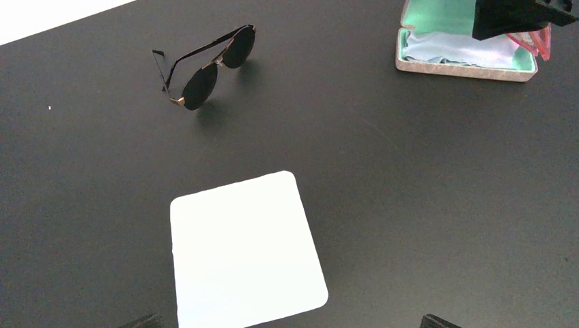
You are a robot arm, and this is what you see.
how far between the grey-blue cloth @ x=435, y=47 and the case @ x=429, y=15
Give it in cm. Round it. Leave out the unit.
4
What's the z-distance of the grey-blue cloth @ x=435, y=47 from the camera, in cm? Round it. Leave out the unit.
38
